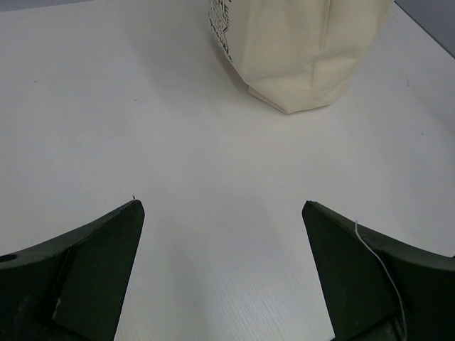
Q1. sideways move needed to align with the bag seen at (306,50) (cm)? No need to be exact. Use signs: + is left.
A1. -10

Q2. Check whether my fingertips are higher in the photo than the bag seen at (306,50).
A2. no

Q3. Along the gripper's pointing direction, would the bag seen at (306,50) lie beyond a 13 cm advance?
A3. yes

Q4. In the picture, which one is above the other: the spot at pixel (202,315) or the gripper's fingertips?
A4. the gripper's fingertips

